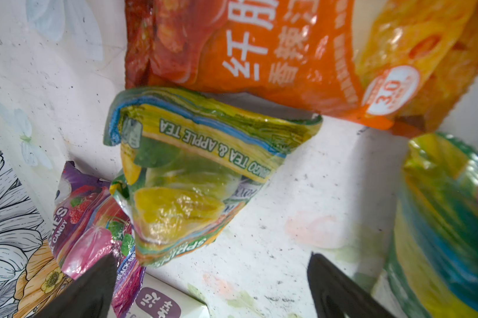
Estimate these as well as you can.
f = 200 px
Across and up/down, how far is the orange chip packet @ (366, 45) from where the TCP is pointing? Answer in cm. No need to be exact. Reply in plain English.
Lining the jaws up with the orange chip packet @ (366, 45) requires a translation of 5 cm to the right and 9 cm up.
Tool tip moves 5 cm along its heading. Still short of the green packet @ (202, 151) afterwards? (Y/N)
N.
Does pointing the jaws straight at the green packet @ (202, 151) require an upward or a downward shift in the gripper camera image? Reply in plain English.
To be aimed dead at the green packet @ (202, 151), I should move in my camera view up.
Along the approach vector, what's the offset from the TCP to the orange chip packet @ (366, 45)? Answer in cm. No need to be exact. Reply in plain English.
The approach depth from the fingertips to the orange chip packet @ (366, 45) is about 1 cm.
